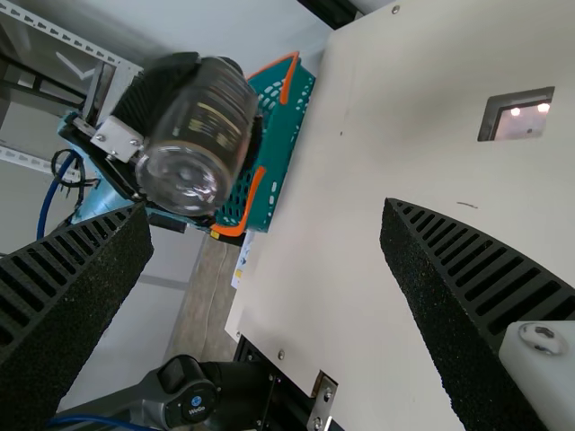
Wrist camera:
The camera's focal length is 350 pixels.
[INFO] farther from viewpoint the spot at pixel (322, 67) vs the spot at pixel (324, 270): the spot at pixel (322, 67)
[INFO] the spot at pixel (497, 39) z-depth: 38.6 centimetres
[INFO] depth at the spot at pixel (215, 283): 256.5 centimetres
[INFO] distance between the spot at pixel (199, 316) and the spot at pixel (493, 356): 275.3 centimetres
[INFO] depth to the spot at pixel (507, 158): 34.3 centimetres
